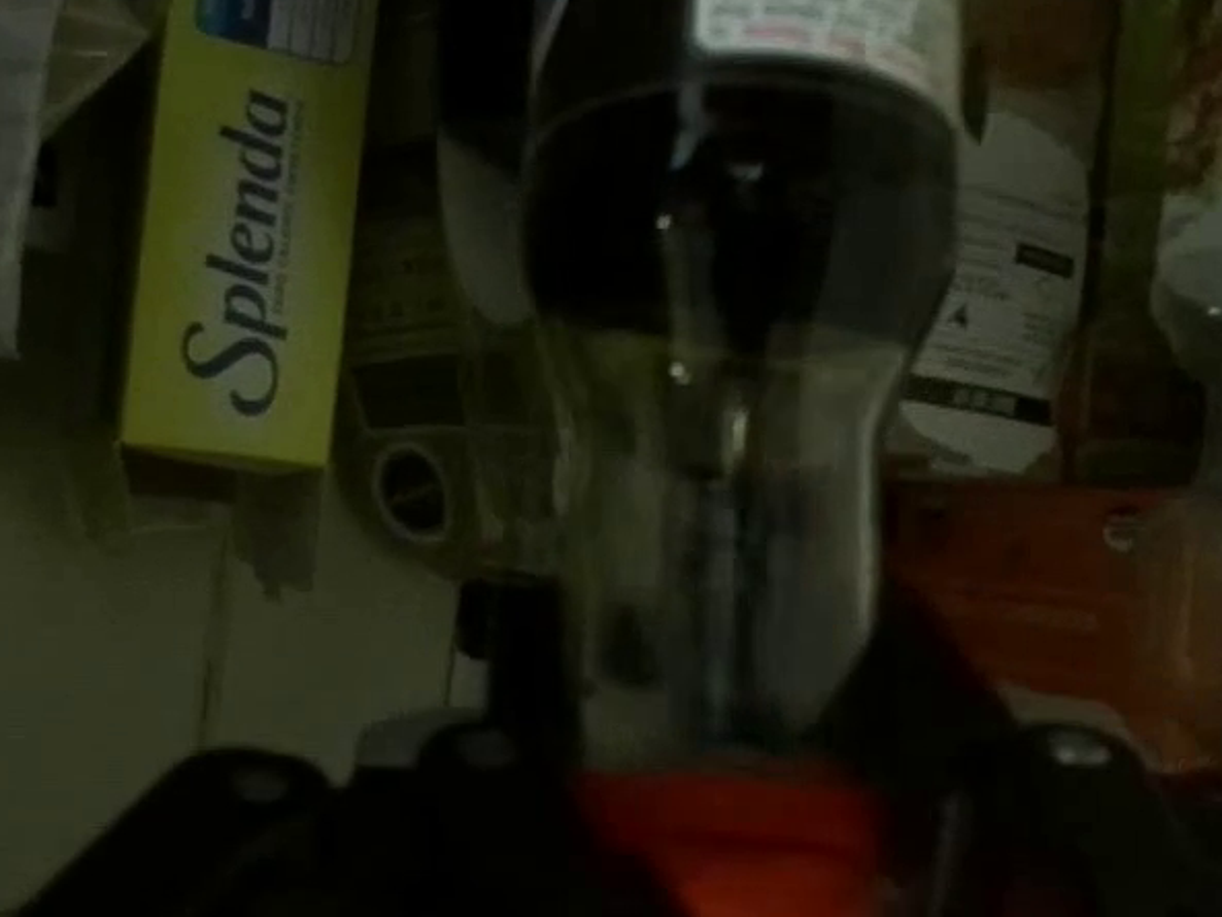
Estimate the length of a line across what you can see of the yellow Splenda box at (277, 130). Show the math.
Actual span ≈ 4.7 cm
Endpoints: (150, 116), (363, 140)
Span in pixels = √((363 − 150)² + (140 − 116)²) = 214 px
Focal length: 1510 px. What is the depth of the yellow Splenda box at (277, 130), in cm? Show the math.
Distance from the camera = focal length × actual span ÷ span in pixels = 1510 × 4.7 ÷ 214 = 33.2 cm
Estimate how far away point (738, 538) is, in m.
0.147
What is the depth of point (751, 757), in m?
0.143
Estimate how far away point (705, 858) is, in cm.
13.6
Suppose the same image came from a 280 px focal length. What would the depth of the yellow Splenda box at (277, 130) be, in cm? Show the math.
Distance from the camera = focal length × actual span ÷ span in pixels = 280 × 4.7 ÷ 214 = 6.1 cm
